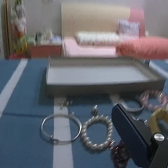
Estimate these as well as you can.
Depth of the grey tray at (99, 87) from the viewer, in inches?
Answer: Somewhere near 13.8 inches.
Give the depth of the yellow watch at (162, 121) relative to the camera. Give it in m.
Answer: The yellow watch at (162, 121) sits about 0.274 meters away.
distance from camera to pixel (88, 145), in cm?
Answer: That's 21.9 centimeters.
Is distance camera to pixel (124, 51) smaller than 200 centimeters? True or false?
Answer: true
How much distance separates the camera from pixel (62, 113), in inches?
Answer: Its depth is about 11.1 inches.
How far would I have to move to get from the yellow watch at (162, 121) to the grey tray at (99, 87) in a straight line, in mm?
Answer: My estimate is 164 millimeters.
